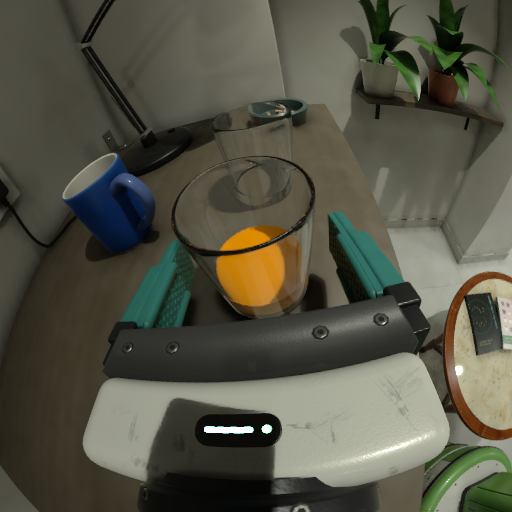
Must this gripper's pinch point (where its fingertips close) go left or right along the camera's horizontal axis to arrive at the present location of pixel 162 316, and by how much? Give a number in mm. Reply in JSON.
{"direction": "left", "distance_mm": 47}

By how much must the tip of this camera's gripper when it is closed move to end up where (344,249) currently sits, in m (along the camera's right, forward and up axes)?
(0.042, -0.046, -0.005)

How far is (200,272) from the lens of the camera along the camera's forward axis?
21.2 cm

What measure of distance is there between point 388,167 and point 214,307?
1223 millimetres

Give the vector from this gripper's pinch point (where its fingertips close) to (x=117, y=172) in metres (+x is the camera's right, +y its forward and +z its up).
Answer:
(-0.141, 0.045, 0.077)

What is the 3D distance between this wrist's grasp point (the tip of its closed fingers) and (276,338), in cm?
9.8

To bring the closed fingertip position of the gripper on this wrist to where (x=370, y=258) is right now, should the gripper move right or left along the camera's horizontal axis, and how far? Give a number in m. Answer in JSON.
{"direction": "right", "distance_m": 0.049}

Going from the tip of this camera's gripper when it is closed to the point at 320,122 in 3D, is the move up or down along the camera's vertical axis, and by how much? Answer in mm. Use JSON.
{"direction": "up", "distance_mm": 231}

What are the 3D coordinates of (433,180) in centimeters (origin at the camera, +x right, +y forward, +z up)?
(102.7, 103.2, 43.7)

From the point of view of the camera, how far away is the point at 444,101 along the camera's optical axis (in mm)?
565

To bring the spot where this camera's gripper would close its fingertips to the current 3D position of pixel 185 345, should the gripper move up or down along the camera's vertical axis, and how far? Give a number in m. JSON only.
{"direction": "down", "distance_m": 0.034}

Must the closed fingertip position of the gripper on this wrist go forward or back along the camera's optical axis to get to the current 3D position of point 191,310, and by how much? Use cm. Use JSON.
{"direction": "forward", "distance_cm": 3.6}

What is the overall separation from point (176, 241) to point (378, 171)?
122.9cm

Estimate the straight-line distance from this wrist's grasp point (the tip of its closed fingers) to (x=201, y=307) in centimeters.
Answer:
7.8

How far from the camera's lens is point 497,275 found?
583 mm

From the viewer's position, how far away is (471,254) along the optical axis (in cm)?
103.4

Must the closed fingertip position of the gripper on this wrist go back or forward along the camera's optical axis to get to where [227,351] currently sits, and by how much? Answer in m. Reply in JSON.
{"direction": "back", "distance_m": 0.094}

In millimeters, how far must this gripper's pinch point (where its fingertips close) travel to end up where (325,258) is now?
73

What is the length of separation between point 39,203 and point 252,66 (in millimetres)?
519

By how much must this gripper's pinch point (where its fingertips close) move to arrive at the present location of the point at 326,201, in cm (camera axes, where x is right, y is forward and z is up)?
(7.4, 8.3, 5.0)
